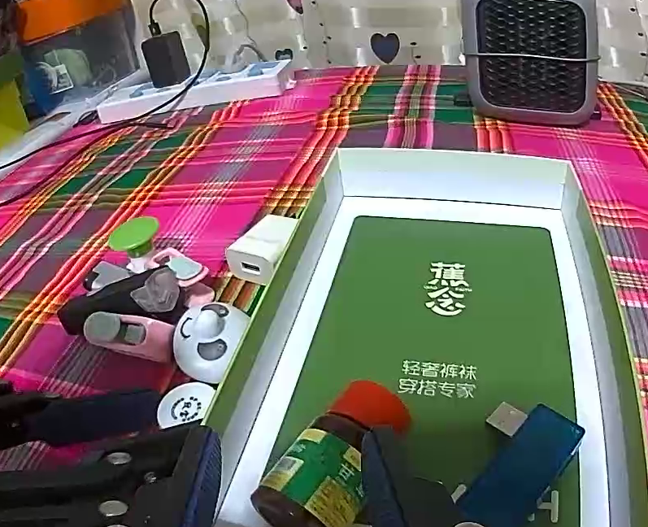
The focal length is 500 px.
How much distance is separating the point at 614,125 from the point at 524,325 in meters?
0.302

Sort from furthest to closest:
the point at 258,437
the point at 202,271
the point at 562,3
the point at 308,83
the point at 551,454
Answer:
1. the point at 308,83
2. the point at 562,3
3. the point at 202,271
4. the point at 258,437
5. the point at 551,454

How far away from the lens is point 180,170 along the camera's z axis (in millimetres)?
415

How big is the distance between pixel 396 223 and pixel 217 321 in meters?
0.129

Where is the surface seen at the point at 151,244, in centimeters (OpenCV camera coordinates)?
(-10.1, -1.2, 28.3)

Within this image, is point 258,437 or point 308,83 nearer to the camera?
point 258,437

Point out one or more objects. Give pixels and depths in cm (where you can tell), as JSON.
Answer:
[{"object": "red cap", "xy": [371, 405], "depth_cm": 16.1}, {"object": "white round bottle cap", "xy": [185, 408]}, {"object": "blue USB stick", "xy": [524, 461], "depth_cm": 14.8}]

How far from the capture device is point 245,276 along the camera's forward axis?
273 mm

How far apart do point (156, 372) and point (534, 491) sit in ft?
0.577

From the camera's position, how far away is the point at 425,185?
30.5 centimetres

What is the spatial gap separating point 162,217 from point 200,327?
0.164 m

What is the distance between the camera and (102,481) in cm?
11.9

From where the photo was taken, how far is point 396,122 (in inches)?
16.78

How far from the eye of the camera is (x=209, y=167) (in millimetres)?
410

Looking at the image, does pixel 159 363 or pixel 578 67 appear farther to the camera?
pixel 578 67

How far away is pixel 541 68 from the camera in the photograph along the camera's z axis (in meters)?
0.370

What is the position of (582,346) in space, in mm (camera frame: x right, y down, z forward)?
(117, 34, 201)

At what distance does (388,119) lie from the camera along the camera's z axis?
429 mm
